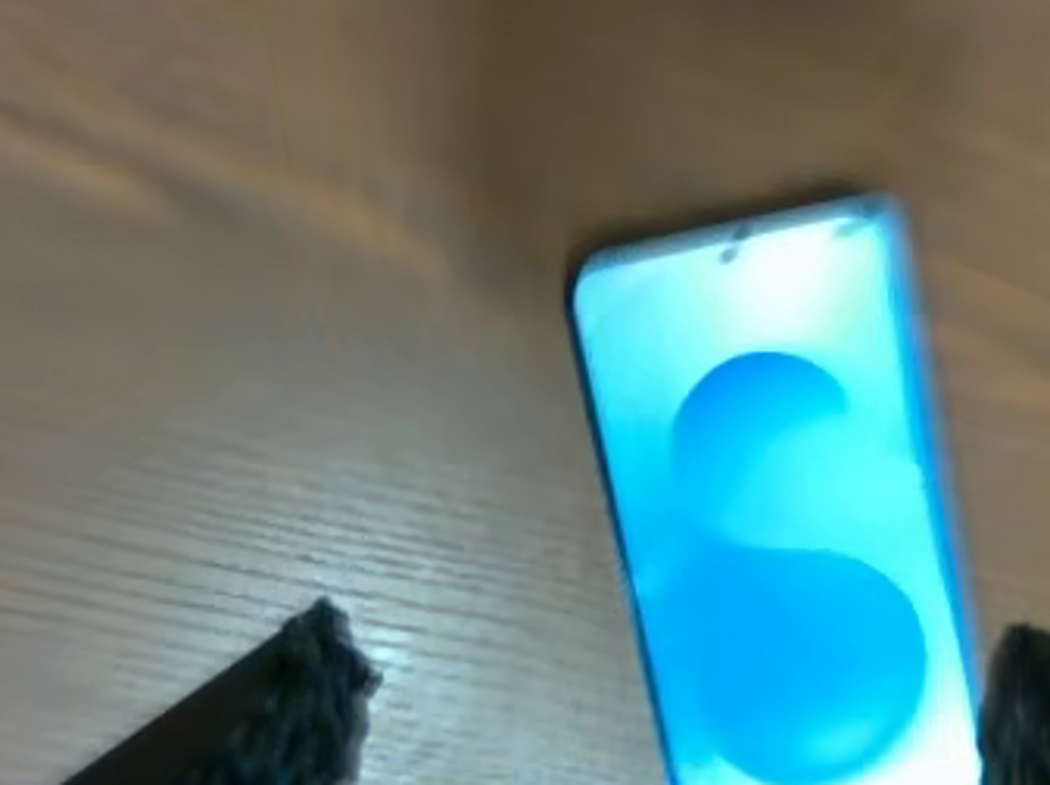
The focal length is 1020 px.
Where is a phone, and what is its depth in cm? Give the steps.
Position in the image: (749, 344)
Opposite edges: (632, 586), (949, 522)
Apparent span = sqrt((949 - 632)^2 + (586 - 522)^2) = 323 px
Real span ≈ 7.6 cm
Distance = focal length * real span / apparent span = 1020 * 7.6 / 323 = 24.0 cm
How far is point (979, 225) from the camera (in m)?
0.24
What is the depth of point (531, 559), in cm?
23.2
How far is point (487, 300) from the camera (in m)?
0.23
